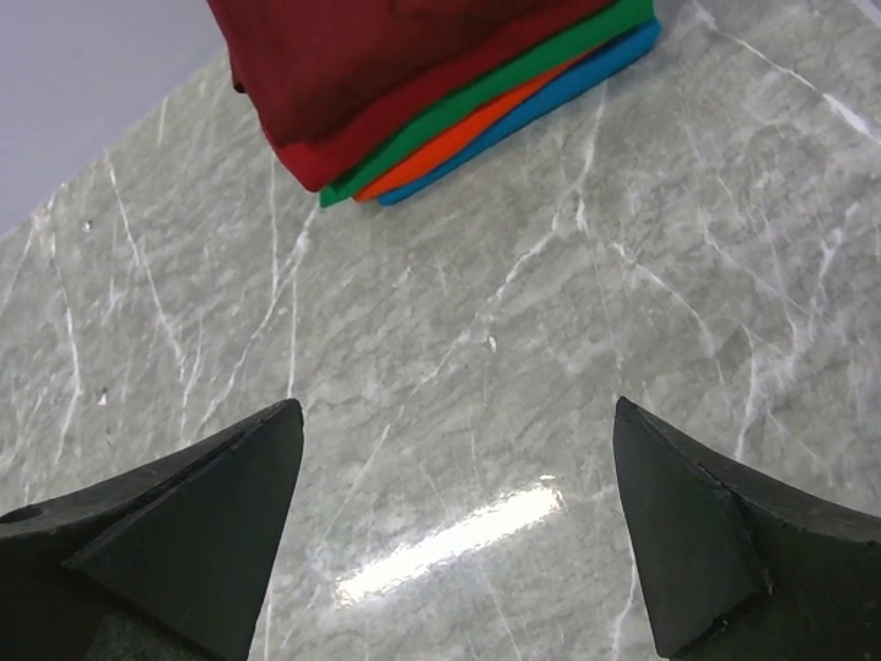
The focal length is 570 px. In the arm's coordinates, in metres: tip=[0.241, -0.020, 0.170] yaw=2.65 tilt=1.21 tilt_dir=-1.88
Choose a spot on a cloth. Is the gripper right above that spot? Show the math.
Cloth: pixel (626, 50)
Going straight down, the gripper lands at: (609, 465)
Offset right in the picture: about 0.029 m
Offset up in the picture: about 0.242 m
Picture right, in the arm's axes = (cos(yaw), sin(yaw)) = (cos(2.65), sin(2.65)) = (-0.882, 0.472)
Picture up, in the arm's axes = (-sin(yaw), cos(yaw)) = (-0.472, -0.882)
Move = offset right * picture right + offset up * picture up = 0.029 * (-0.882, 0.472) + 0.242 * (-0.472, -0.882) = (-0.140, -0.200) m
Target = tip + move = (0.241, -0.020) + (-0.140, -0.200) = (0.101, -0.220) m
Length of the move = sqrt((-0.140)^2 + (-0.200)^2) = 0.244 m
Lined up (within 0.02 m)? 0.244 >= 0.02, so no
